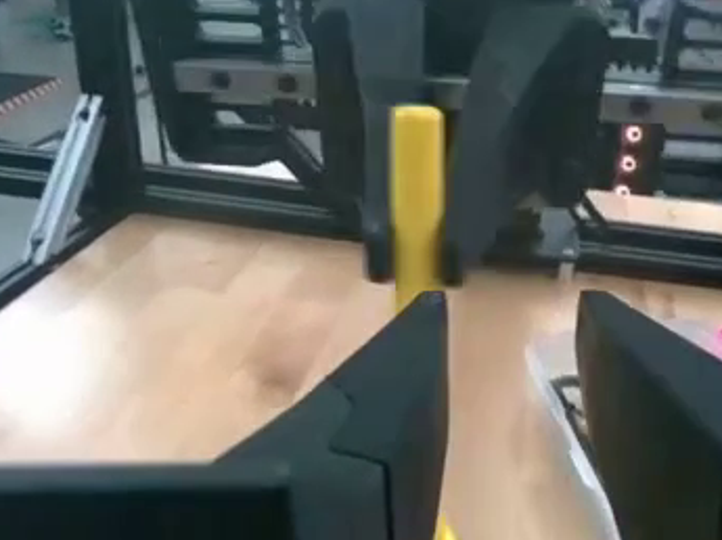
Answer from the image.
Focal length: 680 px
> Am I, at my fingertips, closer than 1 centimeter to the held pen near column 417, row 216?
No.
